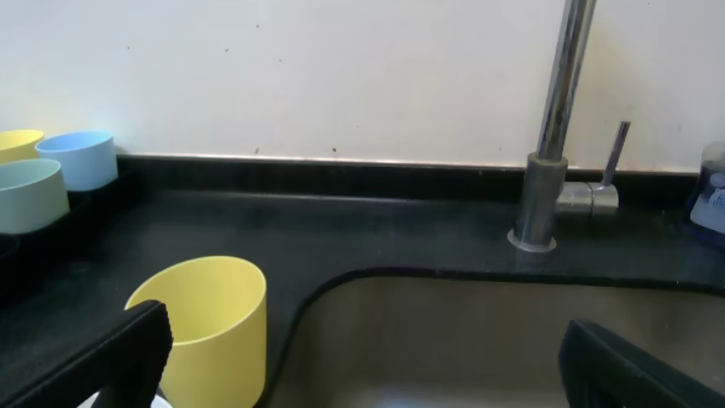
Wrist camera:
- the yellow cup at column 200, row 322 distance from fingertips: 203 mm
- gripper lateral delta to the faucet at column 565, row 99: right by 172 mm
- remaining stroke from fingertips to the faucet at column 565, row 99: 286 mm
